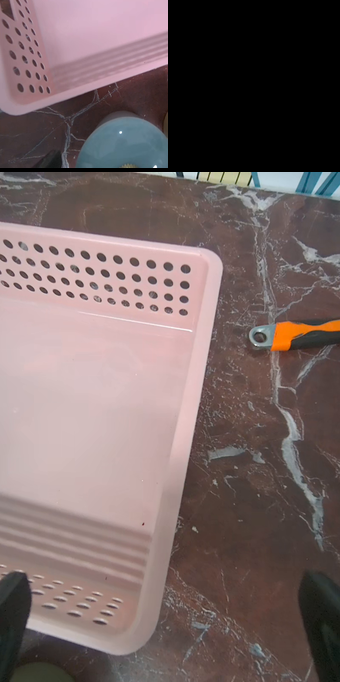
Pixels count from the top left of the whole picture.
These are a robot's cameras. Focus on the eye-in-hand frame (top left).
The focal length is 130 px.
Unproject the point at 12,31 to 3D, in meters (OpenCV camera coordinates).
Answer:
(-0.067, -0.050, 0.156)

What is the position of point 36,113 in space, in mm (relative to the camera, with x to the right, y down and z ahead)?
(-62, 38, 209)

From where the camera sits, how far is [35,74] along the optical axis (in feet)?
0.549

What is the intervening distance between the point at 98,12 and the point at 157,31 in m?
0.095

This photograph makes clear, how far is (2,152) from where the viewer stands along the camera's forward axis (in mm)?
214

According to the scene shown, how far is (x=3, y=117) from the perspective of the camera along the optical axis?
218 mm

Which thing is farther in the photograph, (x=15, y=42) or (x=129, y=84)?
(x=129, y=84)

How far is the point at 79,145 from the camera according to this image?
192mm

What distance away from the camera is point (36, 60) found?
0.590 feet

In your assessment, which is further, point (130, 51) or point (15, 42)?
point (130, 51)

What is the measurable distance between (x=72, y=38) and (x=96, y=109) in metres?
0.104

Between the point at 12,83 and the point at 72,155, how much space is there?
0.387 ft

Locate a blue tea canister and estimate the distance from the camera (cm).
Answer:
(126, 152), 7.7 cm

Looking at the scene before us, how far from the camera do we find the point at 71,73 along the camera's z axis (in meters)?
0.201

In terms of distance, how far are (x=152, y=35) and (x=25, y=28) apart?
170 millimetres

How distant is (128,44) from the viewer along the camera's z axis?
0.614ft

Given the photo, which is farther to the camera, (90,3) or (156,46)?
(90,3)

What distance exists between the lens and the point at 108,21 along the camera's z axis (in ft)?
0.645
